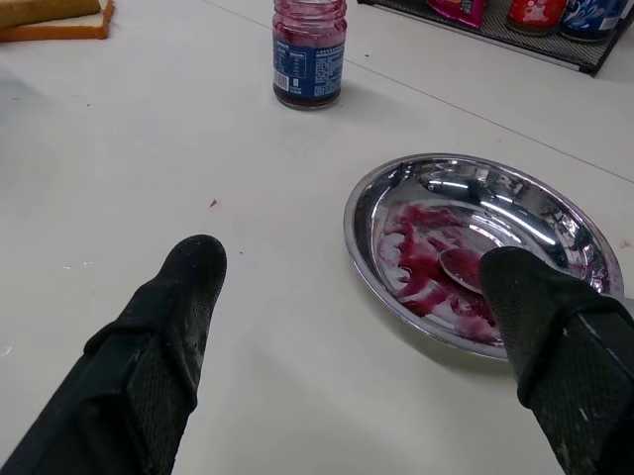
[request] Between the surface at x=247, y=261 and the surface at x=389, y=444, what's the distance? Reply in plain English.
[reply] They're about 113 millimetres apart.
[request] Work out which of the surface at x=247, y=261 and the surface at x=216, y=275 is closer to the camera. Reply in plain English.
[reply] That's the surface at x=216, y=275.
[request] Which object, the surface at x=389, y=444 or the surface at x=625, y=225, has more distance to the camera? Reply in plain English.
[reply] The surface at x=625, y=225 is farther.
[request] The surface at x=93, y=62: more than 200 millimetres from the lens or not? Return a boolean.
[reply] true
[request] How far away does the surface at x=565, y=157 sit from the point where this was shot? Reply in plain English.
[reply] Looks like 304 millimetres.
